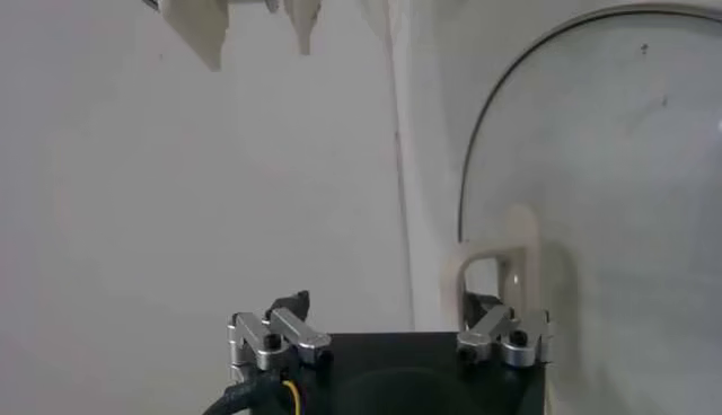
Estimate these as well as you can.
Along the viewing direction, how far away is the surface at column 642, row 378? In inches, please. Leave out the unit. 6.3
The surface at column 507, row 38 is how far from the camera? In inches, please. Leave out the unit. 9.2
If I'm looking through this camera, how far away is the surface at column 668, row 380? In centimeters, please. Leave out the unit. 14.9
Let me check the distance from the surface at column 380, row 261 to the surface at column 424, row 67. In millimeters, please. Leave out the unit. 291
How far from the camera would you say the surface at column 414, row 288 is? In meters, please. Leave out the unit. 0.551
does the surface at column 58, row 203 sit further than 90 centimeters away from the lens No.
